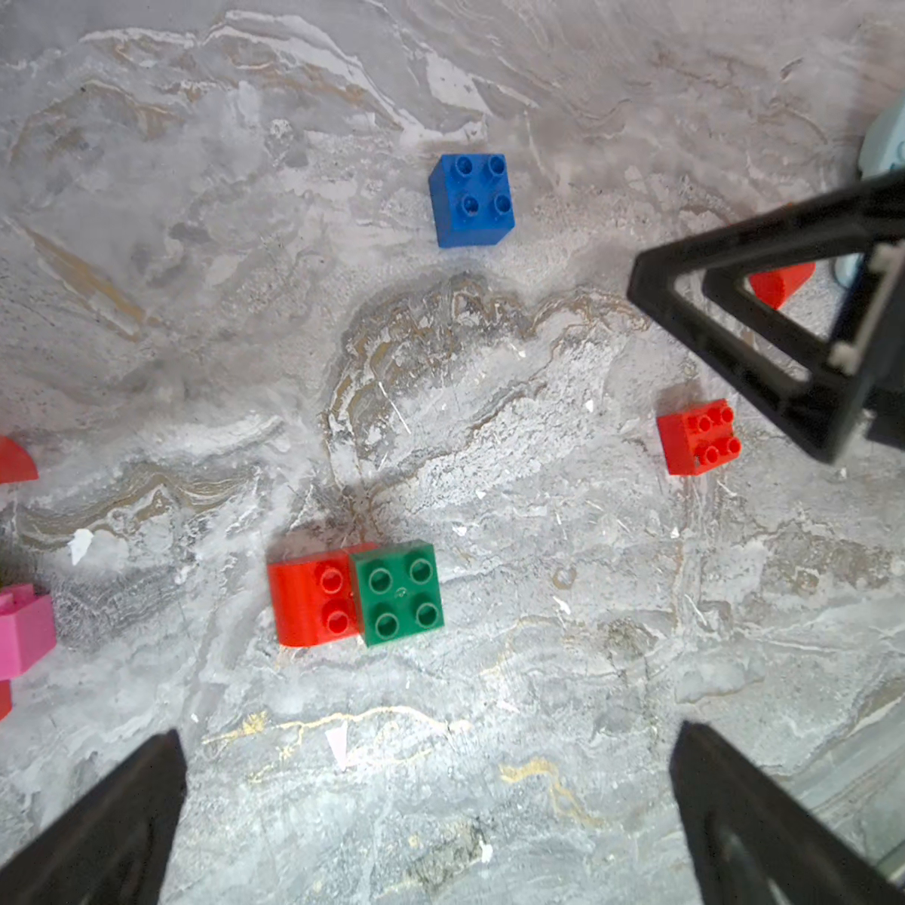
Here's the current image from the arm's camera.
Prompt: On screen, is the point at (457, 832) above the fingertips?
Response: No.

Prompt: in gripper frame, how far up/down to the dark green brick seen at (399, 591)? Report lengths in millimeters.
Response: For the arm to point straight at the dark green brick seen at (399, 591), its up/down shift in the end effector's frame is 41 millimeters down.

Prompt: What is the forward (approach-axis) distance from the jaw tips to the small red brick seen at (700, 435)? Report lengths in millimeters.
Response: The small red brick seen at (700, 435) is 182 millimeters ahead.

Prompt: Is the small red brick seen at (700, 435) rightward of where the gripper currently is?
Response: Yes.

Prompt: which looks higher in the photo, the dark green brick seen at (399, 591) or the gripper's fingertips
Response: In the photo, the dark green brick seen at (399, 591) appears higher than the gripper's fingertips.

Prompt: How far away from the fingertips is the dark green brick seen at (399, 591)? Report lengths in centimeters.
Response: About 10.1 centimeters straight-line.

